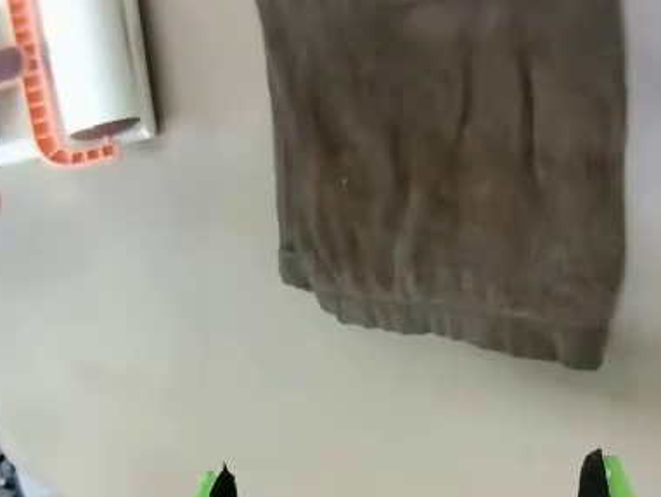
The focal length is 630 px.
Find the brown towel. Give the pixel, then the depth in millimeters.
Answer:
(457,122), 231 millimeters

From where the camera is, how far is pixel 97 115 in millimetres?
313

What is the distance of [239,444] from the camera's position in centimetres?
36.7

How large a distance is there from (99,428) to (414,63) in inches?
15.88

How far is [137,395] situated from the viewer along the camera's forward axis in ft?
1.418

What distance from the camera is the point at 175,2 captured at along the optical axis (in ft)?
1.066

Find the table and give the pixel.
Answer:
(173, 348)

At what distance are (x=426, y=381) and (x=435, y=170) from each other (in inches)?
3.70

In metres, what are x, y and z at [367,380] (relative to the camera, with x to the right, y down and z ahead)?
(0.018, 0.062, 0.294)

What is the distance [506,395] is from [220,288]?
171 mm

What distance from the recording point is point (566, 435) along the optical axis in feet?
0.763

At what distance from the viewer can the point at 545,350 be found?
22.2 centimetres

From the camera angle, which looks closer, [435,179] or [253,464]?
[435,179]

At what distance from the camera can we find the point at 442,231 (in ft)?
0.792

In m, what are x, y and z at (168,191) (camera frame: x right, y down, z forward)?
(-0.094, -0.034, 0.360)

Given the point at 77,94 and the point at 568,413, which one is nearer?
the point at 568,413

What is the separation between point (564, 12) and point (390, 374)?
0.172 meters

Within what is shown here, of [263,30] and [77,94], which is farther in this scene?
[77,94]

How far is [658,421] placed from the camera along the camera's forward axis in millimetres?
207
